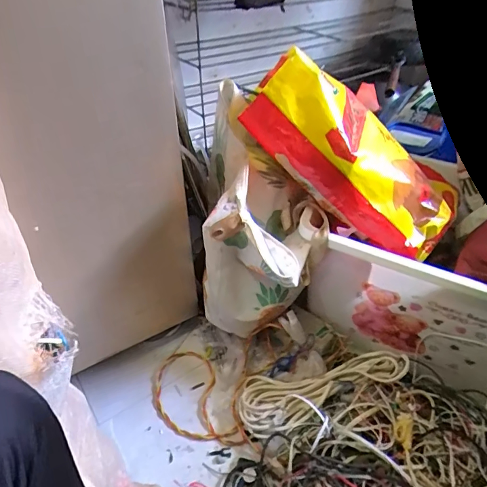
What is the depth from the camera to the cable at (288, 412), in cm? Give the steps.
Opposite edges: (239, 413), (409, 362)
Actual size across the line of sight ≈ 32.4 cm
Size in the image = sqrt((409 - 239)^2 + (413 - 362)^2) = 177 px
Focal length ≈ 410 px
Depth = focal length * actual size / size in the image = 410 * 32.4 / 177 = 75.1 cm
